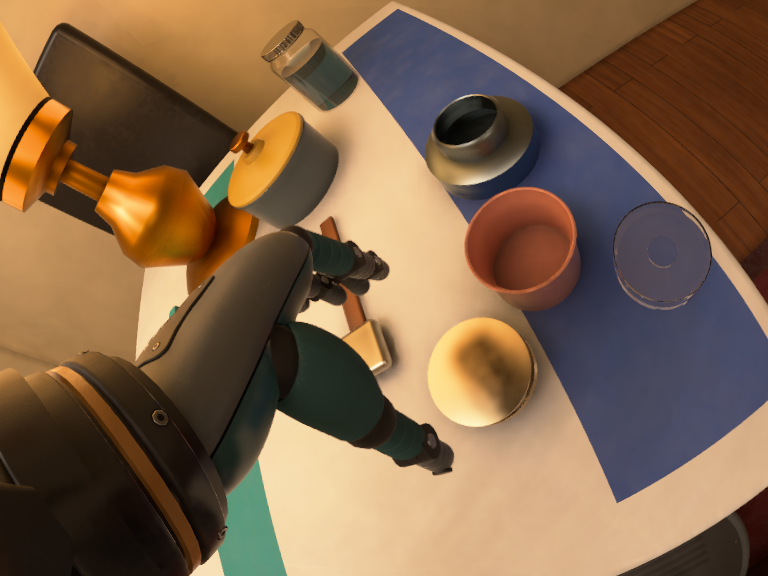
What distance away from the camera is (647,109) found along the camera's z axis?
1.014m

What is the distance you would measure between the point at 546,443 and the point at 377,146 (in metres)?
0.407

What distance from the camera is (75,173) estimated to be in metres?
0.392

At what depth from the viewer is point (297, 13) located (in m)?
0.830

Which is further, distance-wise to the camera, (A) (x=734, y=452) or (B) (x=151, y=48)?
(B) (x=151, y=48)

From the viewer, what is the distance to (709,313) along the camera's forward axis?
0.185 m

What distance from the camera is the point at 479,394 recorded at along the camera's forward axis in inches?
9.90

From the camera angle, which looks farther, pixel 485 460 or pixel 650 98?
pixel 650 98

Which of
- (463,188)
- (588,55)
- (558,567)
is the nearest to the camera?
(558,567)

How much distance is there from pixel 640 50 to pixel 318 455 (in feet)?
6.256

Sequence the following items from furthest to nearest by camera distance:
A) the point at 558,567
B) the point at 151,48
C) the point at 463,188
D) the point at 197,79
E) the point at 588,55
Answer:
the point at 588,55 → the point at 197,79 → the point at 151,48 → the point at 463,188 → the point at 558,567

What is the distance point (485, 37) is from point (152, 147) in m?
1.169

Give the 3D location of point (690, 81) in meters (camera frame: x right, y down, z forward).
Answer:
(1.257, -0.847, 0.907)

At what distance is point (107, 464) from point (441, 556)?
295 millimetres

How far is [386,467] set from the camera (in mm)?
301

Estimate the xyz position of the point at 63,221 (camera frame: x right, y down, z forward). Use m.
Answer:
(-1.307, -0.271, 1.030)

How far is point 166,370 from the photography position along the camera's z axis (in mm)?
72

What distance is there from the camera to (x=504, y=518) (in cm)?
22.7

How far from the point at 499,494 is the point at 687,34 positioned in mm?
2009

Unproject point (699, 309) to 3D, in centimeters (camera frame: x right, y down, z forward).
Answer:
(23.1, 1.6, 19.1)

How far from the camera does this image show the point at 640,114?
1030 millimetres

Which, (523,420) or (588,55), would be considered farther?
(588,55)

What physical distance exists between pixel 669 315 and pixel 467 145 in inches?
8.72
